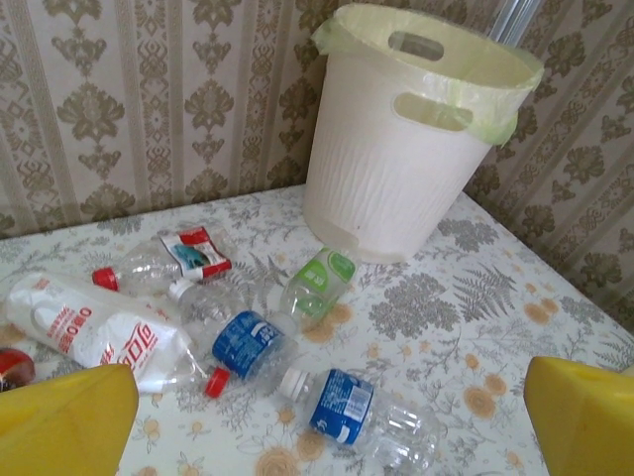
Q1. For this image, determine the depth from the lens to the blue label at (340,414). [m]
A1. approximately 0.362 metres

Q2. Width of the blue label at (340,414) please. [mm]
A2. approximately 45 millimetres

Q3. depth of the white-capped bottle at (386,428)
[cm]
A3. approximately 37.3 centimetres

